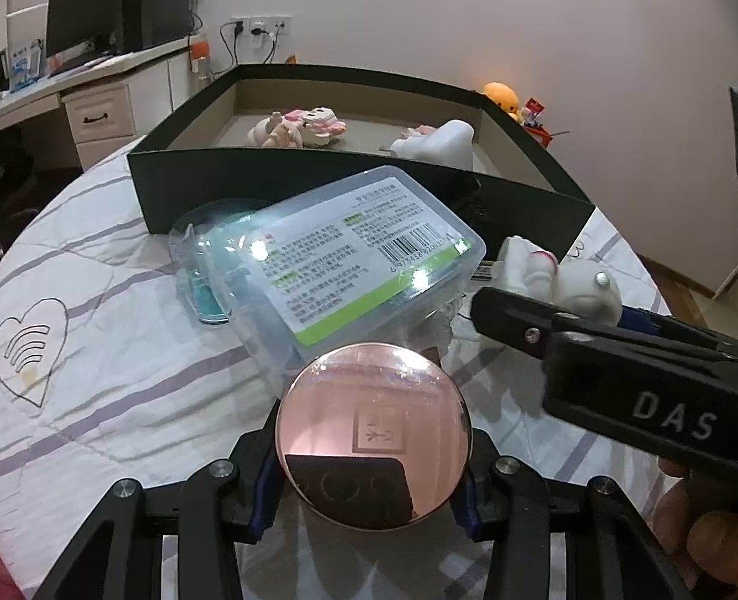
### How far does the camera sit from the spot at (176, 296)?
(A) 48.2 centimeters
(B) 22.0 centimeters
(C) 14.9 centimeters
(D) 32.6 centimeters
(C) 14.9 centimeters

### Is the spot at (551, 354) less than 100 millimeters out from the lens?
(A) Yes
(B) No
(A) Yes

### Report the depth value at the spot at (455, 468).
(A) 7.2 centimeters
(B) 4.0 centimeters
(A) 7.2 centimeters

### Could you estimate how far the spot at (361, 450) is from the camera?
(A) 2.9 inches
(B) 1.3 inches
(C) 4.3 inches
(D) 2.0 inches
(A) 2.9 inches

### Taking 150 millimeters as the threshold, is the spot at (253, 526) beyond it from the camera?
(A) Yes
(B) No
(B) No

